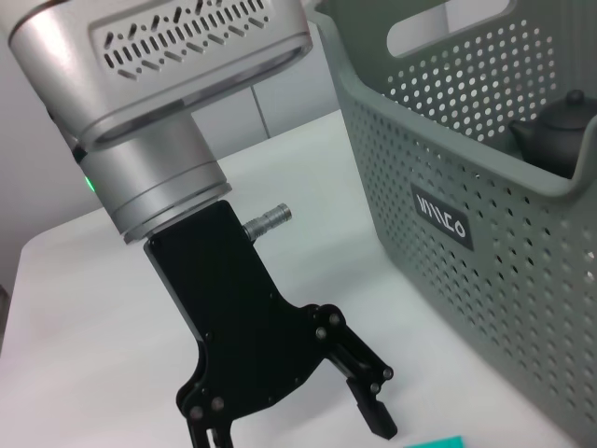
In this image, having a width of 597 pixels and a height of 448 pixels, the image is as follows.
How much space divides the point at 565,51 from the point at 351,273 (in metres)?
0.26

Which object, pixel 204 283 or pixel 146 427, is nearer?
pixel 204 283

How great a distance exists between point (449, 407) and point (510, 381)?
3.7 cm

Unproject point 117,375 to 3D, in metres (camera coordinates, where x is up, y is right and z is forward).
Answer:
(-0.112, -0.141, 0.430)

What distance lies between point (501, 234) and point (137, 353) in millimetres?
308

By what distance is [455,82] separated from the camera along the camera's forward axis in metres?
0.46

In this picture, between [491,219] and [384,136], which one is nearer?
[491,219]

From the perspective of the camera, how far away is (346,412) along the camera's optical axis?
1.112ft

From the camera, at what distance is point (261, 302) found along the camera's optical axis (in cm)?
26.6

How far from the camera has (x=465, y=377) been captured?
1.096ft

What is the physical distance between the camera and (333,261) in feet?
1.52

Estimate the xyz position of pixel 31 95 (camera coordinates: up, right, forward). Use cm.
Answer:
(14.9, -30.7, 64.2)

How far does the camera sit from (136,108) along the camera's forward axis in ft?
0.68

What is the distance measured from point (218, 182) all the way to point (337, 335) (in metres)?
0.10

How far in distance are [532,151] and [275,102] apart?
36.4 centimetres

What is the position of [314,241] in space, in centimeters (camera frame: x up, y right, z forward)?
(-1.2, 0.9, 49.7)

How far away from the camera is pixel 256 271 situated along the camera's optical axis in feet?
0.87

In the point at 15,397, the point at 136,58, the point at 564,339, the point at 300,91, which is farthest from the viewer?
the point at 300,91

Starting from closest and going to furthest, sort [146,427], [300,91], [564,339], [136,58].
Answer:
[136,58]
[564,339]
[146,427]
[300,91]

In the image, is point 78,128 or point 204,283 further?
point 204,283

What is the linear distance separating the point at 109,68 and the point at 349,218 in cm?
33.0

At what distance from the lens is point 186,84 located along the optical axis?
212 mm

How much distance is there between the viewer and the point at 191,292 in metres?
0.26
